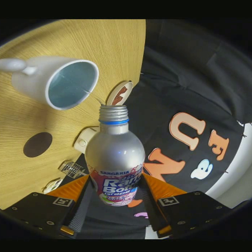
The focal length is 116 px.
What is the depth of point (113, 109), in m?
0.10
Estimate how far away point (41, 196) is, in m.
0.07
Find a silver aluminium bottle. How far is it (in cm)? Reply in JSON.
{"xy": [115, 154], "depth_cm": 10.1}
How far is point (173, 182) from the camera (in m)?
0.70
